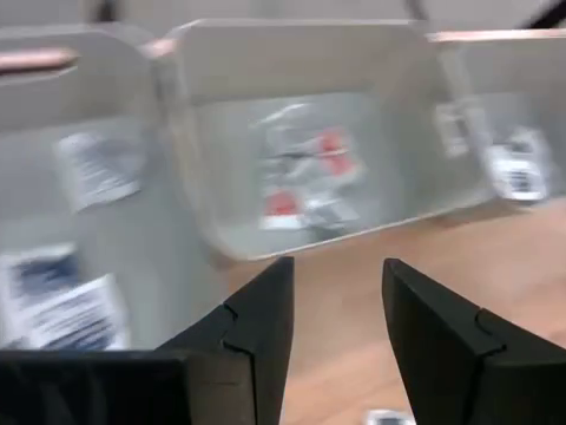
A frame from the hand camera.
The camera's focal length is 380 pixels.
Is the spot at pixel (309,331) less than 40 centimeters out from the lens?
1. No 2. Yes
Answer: 2.
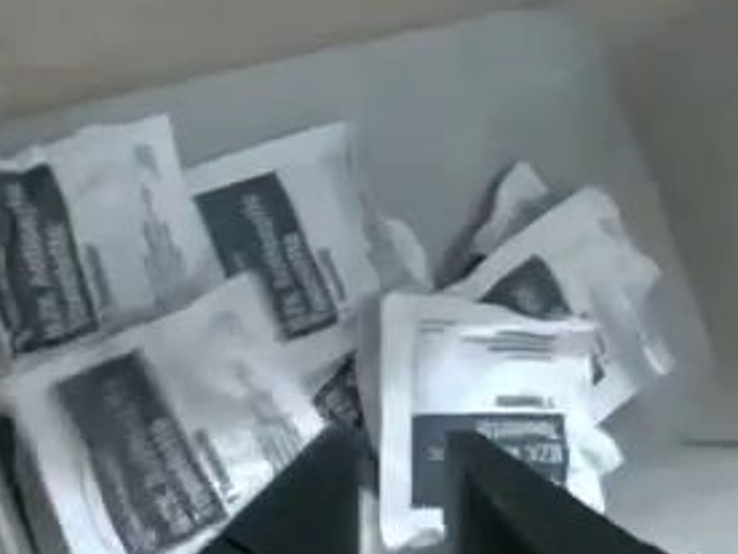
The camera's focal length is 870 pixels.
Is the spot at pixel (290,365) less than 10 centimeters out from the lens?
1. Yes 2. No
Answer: 2.
